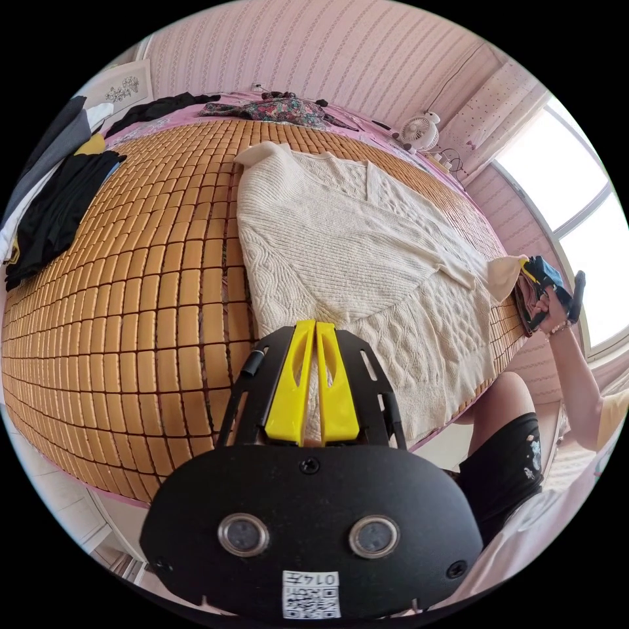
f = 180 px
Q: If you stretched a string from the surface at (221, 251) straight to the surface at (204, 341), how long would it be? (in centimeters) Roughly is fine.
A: 12 centimeters
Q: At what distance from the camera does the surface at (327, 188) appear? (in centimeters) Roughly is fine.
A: 32 centimeters
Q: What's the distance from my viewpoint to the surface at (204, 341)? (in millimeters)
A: 177 millimeters
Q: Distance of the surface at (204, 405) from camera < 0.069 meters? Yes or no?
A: no
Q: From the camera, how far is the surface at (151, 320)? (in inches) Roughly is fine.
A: 6 inches
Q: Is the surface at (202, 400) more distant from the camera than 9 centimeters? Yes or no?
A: yes
